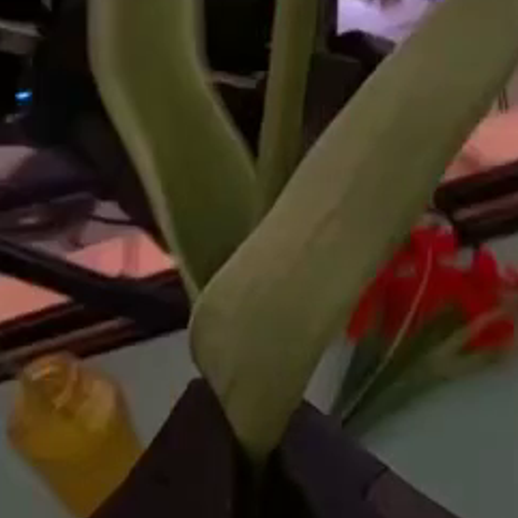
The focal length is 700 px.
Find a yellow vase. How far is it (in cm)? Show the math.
Location: (72, 435)
Endpoints: (31, 464), (118, 387)
Apparent size = sqrt((118 - 31)^2 + (464 - 387)^2) = 116 px
True size ≈ 6.5 cm
Depth = focal length * true size / apparent size = 700 * 6.5 / 116 = 39.2 cm
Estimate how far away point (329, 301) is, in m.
0.090
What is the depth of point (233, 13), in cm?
22.8
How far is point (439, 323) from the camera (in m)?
0.438
